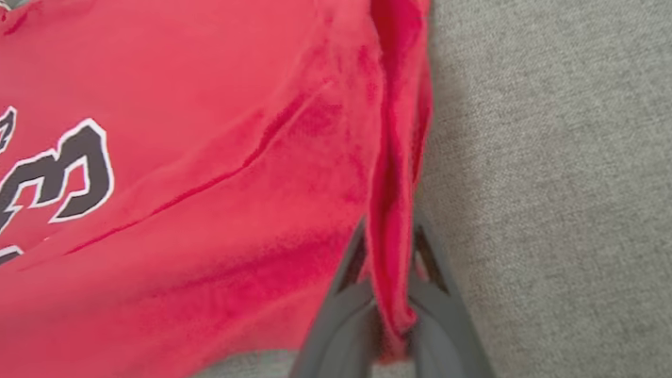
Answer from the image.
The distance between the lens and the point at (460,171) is 133 mm.
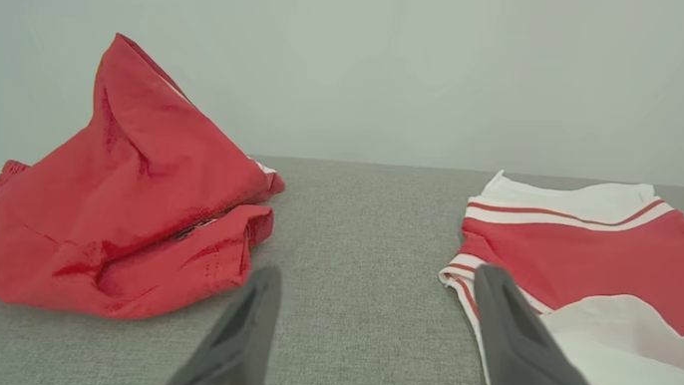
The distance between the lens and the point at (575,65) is 607 mm.
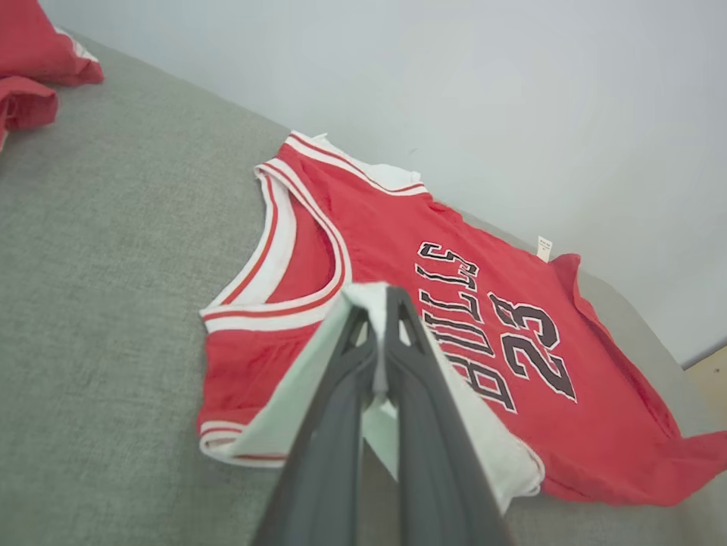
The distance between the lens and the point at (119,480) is 135 mm.
